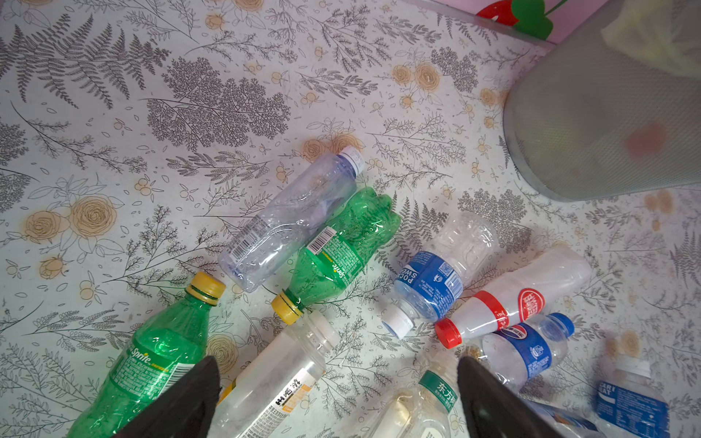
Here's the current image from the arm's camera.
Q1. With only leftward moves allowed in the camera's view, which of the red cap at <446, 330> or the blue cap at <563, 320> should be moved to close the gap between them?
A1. the blue cap

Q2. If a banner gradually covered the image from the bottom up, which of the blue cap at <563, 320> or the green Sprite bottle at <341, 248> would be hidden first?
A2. the blue cap

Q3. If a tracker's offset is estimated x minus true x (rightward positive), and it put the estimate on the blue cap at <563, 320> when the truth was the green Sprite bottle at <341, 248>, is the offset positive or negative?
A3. positive

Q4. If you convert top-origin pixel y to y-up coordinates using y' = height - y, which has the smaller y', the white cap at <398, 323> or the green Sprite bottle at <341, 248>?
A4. the white cap

